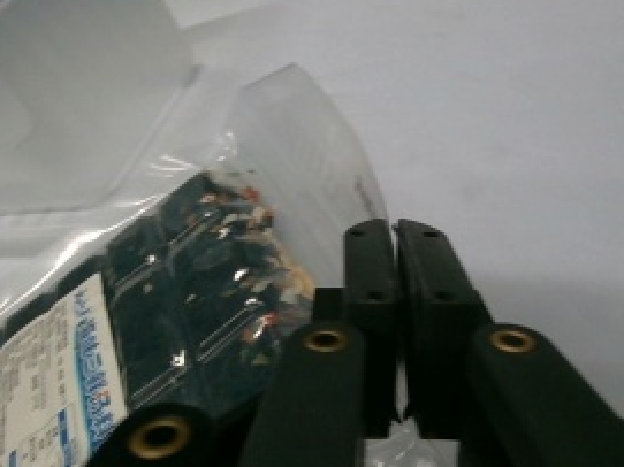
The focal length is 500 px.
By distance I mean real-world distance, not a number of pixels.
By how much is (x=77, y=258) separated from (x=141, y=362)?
11.8cm

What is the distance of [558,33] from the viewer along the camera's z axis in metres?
0.190

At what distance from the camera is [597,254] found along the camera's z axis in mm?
130

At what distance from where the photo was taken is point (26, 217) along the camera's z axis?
0.981ft

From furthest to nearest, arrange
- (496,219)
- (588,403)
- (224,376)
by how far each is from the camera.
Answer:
1. (496,219)
2. (224,376)
3. (588,403)

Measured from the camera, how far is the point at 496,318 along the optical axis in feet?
0.432

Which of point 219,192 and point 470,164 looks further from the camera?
point 219,192

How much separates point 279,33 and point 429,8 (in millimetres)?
96

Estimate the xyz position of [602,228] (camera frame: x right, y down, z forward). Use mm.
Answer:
(81, -1, 134)

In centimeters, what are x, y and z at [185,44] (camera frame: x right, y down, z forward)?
(-7.6, -11.5, 31.2)

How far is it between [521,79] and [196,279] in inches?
5.45

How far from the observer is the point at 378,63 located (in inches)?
9.16

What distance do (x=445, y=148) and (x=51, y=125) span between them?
0.581 ft

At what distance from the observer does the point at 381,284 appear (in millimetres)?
83

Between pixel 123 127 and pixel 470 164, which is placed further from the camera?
pixel 123 127

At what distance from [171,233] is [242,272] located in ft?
0.153

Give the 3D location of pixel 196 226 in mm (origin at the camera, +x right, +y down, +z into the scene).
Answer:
(-41, -2, 185)

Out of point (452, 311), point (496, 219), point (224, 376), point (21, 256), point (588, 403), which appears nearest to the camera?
point (588, 403)

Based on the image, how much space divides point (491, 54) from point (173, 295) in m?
0.155

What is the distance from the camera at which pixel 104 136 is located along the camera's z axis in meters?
0.263

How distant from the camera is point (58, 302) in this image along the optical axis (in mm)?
198

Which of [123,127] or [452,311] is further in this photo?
[123,127]

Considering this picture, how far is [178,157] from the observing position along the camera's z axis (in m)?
0.263
